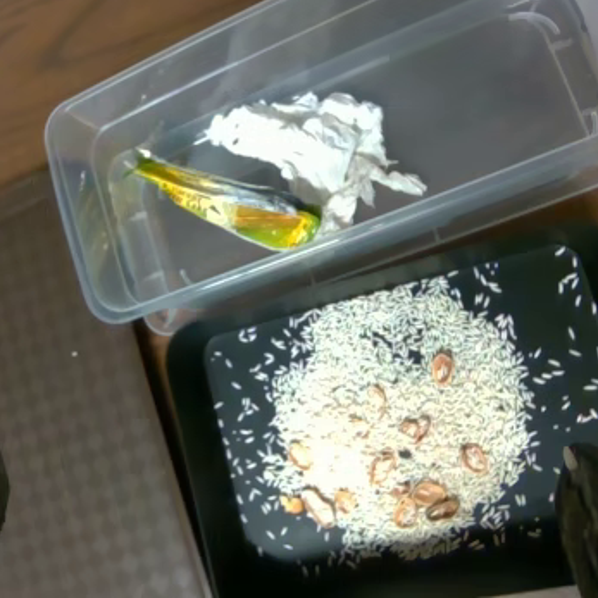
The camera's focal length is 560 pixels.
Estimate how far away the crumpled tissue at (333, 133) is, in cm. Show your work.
Physical size ≈ 6.9 cm
Endpoints: (292, 188), (358, 100)
Size in the image = sqrt((358 - 292)^2 + (188 - 100)^2) = 110 px
Distance from the camera = focal length * physical size / size in the image = 560 * 6.9 / 110 = 35.1 cm
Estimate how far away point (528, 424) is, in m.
0.332
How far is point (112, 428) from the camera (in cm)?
40.2
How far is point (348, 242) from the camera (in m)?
0.344
